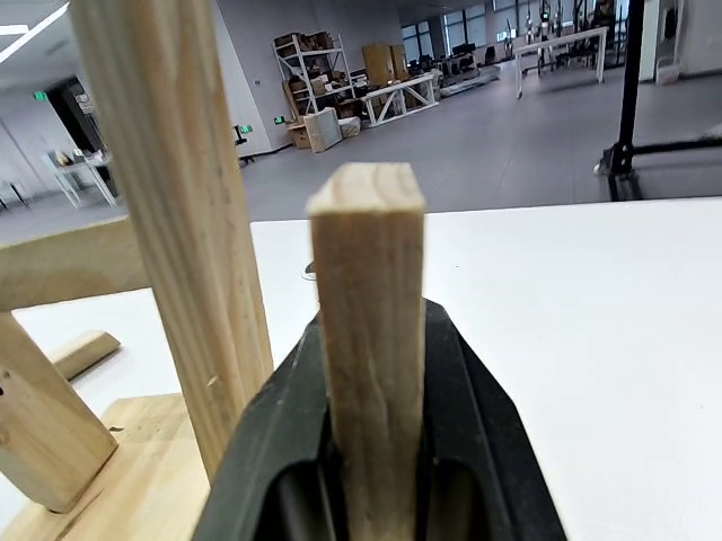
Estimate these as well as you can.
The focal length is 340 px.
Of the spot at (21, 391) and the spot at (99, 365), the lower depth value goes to the spot at (21, 391).
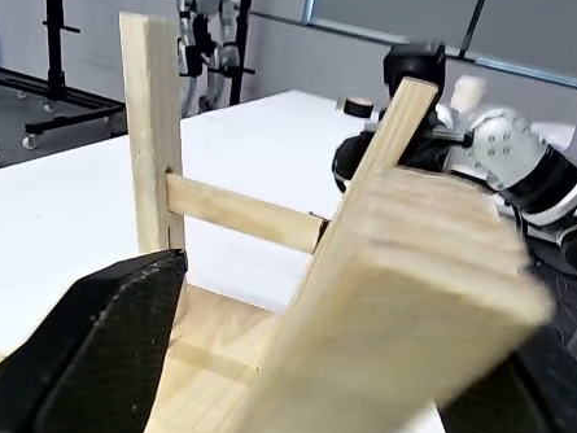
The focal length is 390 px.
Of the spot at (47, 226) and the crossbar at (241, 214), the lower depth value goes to the crossbar at (241, 214).
